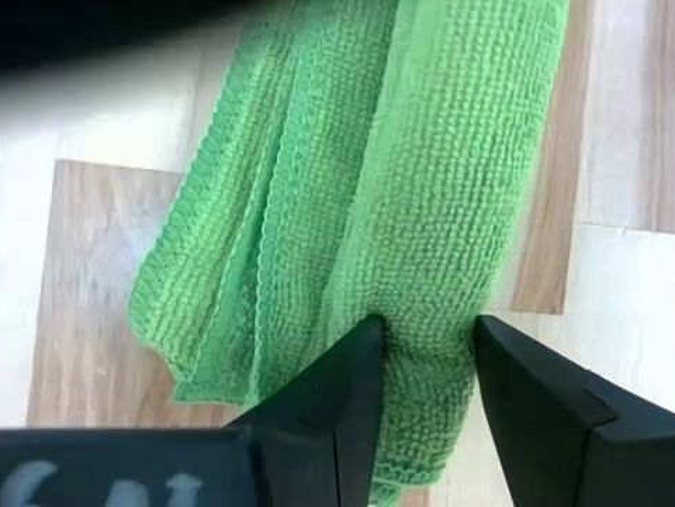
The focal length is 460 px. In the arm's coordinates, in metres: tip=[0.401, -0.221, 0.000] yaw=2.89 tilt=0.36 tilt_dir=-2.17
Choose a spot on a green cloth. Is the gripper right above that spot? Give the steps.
Green cloth: at (348, 202)
Going straight down, the gripper lands at: (424, 338)
Offset right in the image ~ -0.018 m
Offset up in the image ~ 0.033 m
Image right, in the arm's axes = (cos(yaw), sin(yaw)) = (cos(2.89), sin(2.89)) = (-0.969, 0.249)
Image up, in the arm's axes = (-sin(yaw), cos(yaw)) = (-0.249, -0.969)
Move = offset right * image right + offset up * image up = -0.018 * (-0.969, 0.249) + 0.033 * (-0.249, -0.969) = (0.009, -0.036) m
New position = tip + move = (0.401, -0.221) + (0.009, -0.036) = (0.410, -0.257) m
Length of the move = sqrt(0.009**2 + (-0.036)**2) = 0.037 m
Lined up (within 0.02 m)? 0.037 >= 0.02, so no
